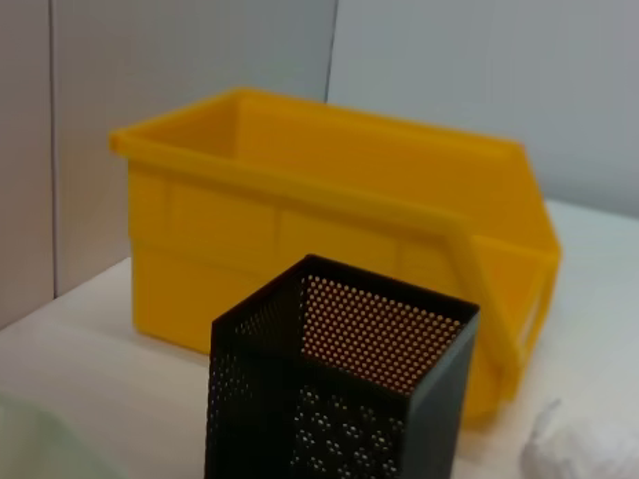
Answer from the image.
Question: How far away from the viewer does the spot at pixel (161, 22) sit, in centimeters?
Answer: Estimated at 53.7 cm.

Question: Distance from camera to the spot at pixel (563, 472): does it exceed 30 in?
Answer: No.

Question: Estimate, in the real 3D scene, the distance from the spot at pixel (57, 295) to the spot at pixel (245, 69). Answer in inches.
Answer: They're about 9.8 in apart.

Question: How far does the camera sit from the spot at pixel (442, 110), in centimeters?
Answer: About 80.5 cm from the camera.

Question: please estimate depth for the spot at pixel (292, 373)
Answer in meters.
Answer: It's 0.265 m away.

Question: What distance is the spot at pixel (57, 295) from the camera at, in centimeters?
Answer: 50.8 cm from the camera.

